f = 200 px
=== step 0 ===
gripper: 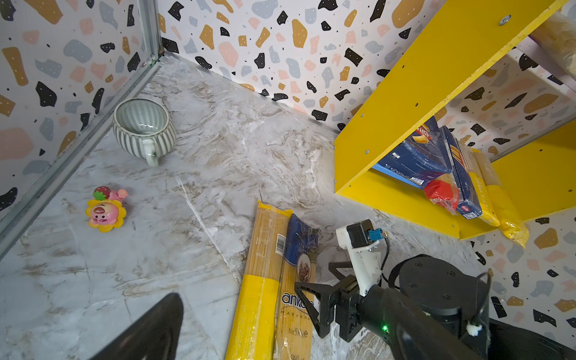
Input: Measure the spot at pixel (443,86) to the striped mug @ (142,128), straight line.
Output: 56.5 cm
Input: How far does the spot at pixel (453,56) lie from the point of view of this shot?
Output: 33.0 cm
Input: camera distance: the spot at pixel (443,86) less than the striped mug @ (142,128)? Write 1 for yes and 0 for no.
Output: 1
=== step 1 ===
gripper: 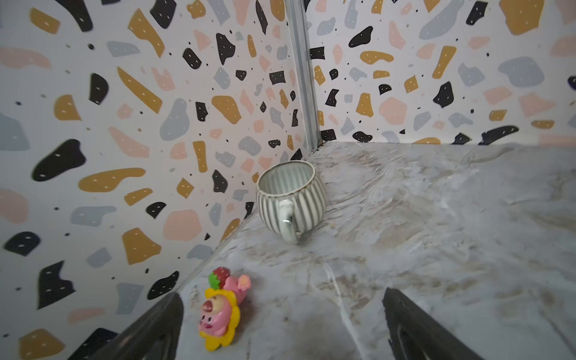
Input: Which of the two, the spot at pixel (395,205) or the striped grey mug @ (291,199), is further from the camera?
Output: The spot at pixel (395,205)
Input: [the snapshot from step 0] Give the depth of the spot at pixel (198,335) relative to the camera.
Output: 32.4 cm
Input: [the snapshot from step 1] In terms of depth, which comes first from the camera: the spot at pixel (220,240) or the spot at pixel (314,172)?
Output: The spot at pixel (314,172)
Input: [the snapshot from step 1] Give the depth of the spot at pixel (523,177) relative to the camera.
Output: 28.5 cm
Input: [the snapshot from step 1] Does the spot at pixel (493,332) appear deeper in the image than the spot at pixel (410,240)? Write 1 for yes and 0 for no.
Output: 0
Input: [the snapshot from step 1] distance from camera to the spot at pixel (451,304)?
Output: 18.1 cm
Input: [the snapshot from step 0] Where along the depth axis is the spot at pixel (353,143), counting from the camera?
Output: 55.2 cm
